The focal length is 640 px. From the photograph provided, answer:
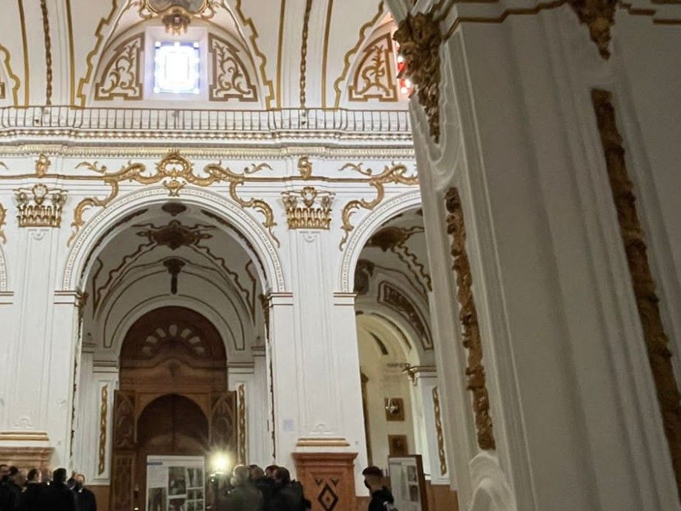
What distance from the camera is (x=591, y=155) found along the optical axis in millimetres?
3654

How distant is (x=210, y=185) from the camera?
1075cm

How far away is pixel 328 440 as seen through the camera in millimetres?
9671

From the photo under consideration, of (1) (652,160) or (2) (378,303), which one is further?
(2) (378,303)

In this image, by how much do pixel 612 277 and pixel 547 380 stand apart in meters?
0.59

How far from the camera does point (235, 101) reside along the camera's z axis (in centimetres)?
1149

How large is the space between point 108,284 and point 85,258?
13.9 feet

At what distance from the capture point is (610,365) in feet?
10.9

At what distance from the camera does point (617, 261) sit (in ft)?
11.4

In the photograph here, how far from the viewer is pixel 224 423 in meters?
14.3

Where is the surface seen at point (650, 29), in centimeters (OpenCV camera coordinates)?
(157, -120, 403)

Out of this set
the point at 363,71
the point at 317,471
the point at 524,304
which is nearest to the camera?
the point at 524,304

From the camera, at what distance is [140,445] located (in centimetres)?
1489

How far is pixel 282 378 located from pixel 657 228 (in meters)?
7.09

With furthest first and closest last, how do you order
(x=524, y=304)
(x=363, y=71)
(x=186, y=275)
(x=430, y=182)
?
(x=186, y=275)
(x=363, y=71)
(x=430, y=182)
(x=524, y=304)

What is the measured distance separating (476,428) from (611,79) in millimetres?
1954

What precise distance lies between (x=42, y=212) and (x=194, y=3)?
4529mm

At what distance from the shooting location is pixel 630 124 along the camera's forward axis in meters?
3.76

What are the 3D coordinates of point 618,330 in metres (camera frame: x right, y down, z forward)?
(1.20, 0.36, 3.35)

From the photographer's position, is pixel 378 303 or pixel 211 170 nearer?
pixel 211 170

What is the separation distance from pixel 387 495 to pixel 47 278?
21.6 feet

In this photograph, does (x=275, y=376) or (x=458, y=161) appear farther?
(x=275, y=376)

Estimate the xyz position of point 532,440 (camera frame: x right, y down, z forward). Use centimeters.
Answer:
(81, 84, 317)
